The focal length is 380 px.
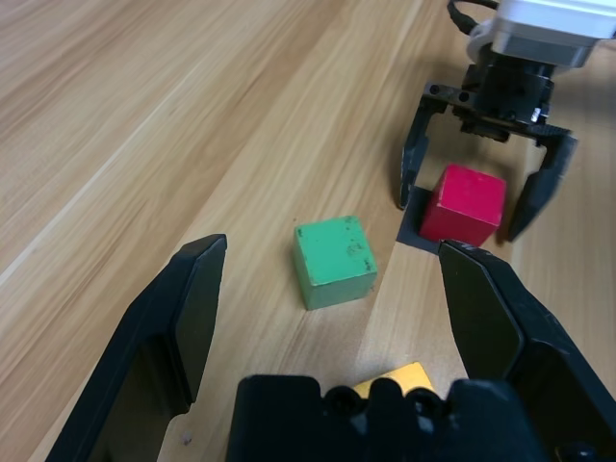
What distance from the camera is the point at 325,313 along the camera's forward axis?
0.235 metres

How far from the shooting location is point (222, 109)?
1.061ft

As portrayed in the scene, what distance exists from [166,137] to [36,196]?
102mm

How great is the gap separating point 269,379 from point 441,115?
326 mm

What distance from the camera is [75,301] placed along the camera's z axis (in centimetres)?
23.0

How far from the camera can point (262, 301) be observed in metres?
0.236

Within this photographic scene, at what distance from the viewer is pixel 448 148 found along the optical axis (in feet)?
1.031

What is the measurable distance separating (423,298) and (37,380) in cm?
22.8

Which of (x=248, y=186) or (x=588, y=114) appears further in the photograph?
(x=588, y=114)

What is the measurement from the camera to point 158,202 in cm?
27.1

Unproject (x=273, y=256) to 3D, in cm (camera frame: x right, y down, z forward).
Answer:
(-2.3, 1.5, 25.4)

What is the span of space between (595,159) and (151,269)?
361 mm

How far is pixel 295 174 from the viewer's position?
0.291 meters

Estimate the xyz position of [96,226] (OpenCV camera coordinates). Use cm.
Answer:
(-14.4, -0.5, 25.8)

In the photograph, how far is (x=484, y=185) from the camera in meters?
0.245

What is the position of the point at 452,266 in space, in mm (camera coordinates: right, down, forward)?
(42, 9, 111)

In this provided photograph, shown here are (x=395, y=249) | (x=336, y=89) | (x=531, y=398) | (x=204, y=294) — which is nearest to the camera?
(x=531, y=398)

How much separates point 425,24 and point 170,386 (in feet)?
1.456

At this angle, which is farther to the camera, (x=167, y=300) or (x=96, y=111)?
(x=96, y=111)

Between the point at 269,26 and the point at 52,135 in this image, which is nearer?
the point at 52,135

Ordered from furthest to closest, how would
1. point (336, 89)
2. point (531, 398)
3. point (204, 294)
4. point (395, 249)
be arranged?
point (336, 89) → point (395, 249) → point (204, 294) → point (531, 398)

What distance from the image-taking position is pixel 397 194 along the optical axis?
0.939ft
